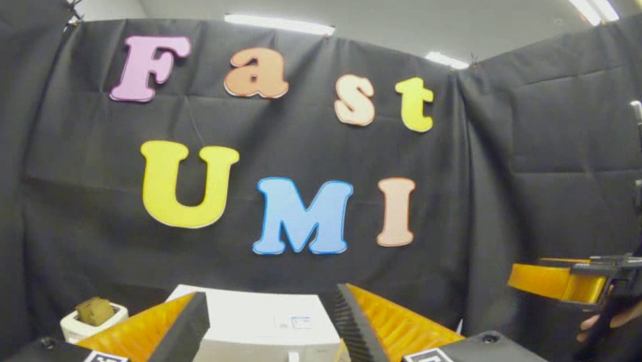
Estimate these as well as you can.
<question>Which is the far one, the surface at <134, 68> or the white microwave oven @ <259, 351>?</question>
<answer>surface at <134, 68></answer>
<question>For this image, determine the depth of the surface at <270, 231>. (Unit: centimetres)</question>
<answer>103</answer>
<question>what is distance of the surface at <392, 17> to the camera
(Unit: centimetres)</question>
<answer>235</answer>
